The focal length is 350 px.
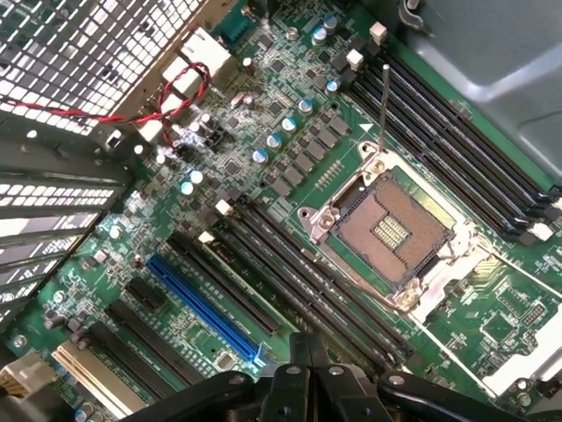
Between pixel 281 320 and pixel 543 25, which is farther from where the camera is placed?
pixel 281 320

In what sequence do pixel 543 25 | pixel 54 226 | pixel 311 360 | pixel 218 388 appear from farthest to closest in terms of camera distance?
pixel 54 226, pixel 543 25, pixel 311 360, pixel 218 388

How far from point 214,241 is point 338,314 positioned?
90mm

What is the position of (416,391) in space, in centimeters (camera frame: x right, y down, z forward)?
(3.8, 4.9, 9.5)

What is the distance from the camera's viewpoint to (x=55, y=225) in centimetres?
19.0

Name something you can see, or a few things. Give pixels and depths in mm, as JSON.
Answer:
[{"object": "perforated metal wall", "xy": [97, 40], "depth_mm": 143}, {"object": "socket", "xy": [395, 224], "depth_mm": 217}]

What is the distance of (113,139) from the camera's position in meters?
0.197

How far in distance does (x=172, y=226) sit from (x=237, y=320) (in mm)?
75

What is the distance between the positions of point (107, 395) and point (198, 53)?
0.214m

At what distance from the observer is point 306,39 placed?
216mm

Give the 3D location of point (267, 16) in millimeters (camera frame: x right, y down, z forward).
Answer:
(-8, -124, 214)

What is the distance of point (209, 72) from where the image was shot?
190mm

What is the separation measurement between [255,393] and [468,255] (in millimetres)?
167

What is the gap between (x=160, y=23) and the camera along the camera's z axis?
16.6 centimetres

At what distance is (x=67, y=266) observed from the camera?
229 millimetres

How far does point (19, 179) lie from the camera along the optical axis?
0.136m

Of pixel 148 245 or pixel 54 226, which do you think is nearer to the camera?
pixel 54 226

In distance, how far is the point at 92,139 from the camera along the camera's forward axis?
191mm
